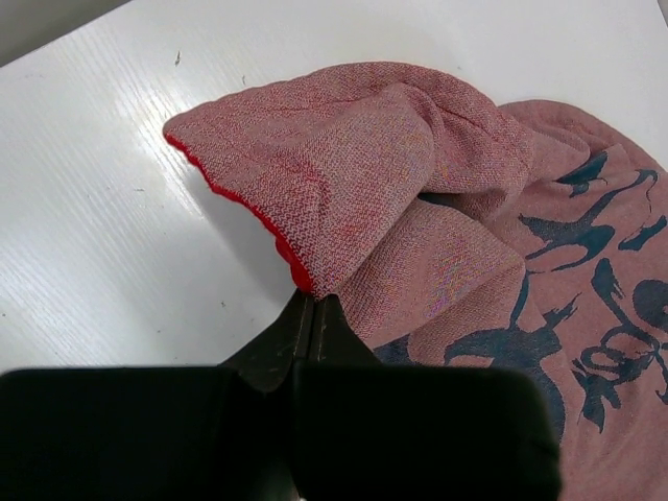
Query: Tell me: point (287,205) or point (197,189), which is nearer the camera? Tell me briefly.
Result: Point (287,205) is closer to the camera.
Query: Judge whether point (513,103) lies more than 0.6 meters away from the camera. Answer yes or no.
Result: No
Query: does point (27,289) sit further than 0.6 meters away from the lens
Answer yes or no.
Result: No
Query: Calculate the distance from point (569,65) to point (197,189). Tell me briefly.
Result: I'd say 0.37 meters.
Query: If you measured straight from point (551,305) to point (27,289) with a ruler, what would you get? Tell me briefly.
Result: Roughly 0.43 meters in a straight line.
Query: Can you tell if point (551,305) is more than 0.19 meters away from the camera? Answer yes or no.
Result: Yes
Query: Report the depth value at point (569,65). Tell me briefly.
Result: Somewhere near 0.40 meters.
